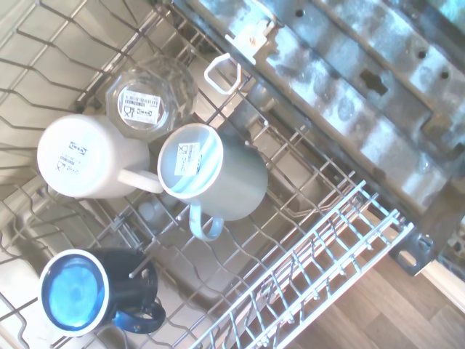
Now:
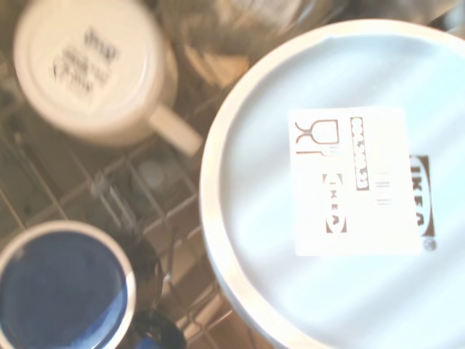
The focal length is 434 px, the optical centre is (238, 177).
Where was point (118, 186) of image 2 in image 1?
[128, 223]
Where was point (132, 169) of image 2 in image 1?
[134, 210]
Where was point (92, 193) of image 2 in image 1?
[113, 229]
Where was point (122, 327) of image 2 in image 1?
[107, 307]
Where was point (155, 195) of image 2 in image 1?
[151, 225]
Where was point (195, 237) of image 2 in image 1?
[182, 249]
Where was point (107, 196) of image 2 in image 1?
[122, 230]
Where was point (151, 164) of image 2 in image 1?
[145, 205]
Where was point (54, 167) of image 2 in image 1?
[91, 217]
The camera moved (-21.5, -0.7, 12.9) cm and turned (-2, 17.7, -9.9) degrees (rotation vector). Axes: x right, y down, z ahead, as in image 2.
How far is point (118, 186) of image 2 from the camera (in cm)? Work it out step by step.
Same point in image 1: (128, 223)
Lens distortion: small
With the camera's turn undone = (128, 223) rotated by (2, -17.7, 9.9) degrees = (-37, 178)
Disparity in x = -37 − 118 = -155 px
Pixels from centre = -37 − 238 = -275 px
Depth = (focal length × move right − pixels from centre × move ahead) ÷ disparity = (434 × (-21.5) − (-275) × 12.9) ÷ (-155) = (-9331 − (-3547.5)) ÷ (-155) = -5783.5 ÷ (-155) = 37.3 cm
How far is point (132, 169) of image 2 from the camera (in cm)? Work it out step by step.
Same point in image 1: (134, 210)
Lens distortion: small
With the camera's turn undone = (134, 210) rotated by (2, -17.7, 9.9) degrees = (-27, 165)
Disparity in x = -27 − 132 = -159 px
Pixels from centre = -27 − 238 = -265 px
Depth = (focal length × move right − pixels from centre × move ahead) ÷ disparity = (434 × (-21.5) − (-265) × 12.9) ÷ (-159) = (-9331 − (-3418.5)) ÷ (-159) = -5912.5 ÷ (-159) = 37.2 cm
